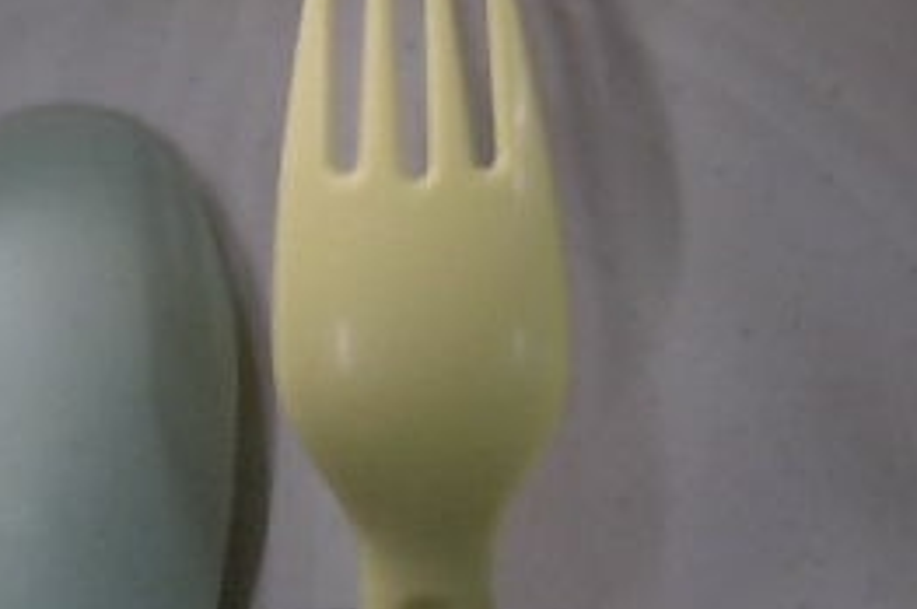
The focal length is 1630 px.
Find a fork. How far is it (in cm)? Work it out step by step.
Location: (421, 274)
Edge pixels: (302, 442), (544, 442)
Size in the image = 544 − 302 = 242 px
Physical size ≈ 2.3 cm
Depth = focal length × physical size ÷ size in the image = 1630 × 2.3 ÷ 242 = 15.5 cm
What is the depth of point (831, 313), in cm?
16.3
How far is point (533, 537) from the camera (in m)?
0.169
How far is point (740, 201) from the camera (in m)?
0.164
